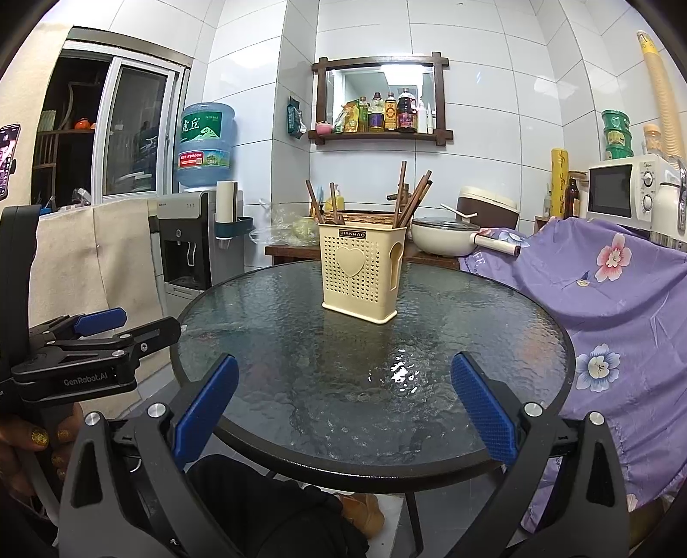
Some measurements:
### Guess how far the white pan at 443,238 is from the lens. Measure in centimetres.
Estimated at 91 cm.

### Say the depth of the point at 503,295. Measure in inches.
I'd say 22 in.

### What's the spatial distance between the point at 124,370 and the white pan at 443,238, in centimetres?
approx 96 cm

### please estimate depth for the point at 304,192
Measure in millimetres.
Around 1412 mm.

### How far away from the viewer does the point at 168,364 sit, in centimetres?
Roughly 113 cm from the viewpoint.

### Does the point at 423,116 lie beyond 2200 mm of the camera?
No.

